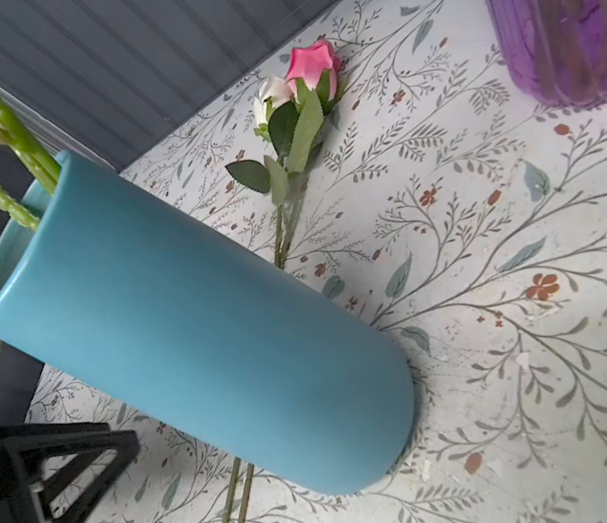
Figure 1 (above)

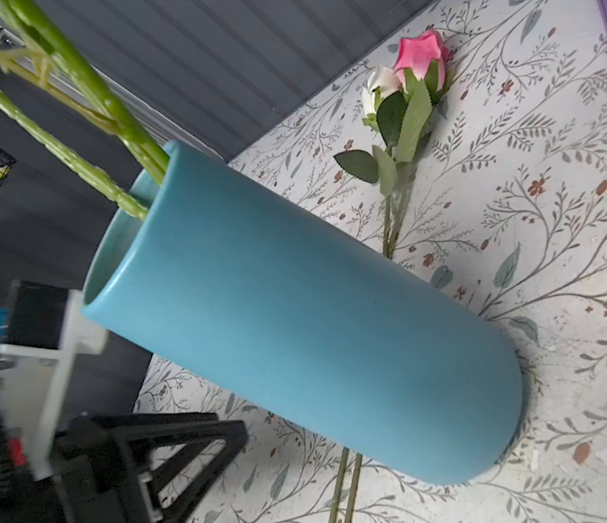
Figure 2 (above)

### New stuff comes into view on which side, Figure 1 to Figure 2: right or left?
left

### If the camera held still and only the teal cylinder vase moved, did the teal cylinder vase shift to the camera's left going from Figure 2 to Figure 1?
yes

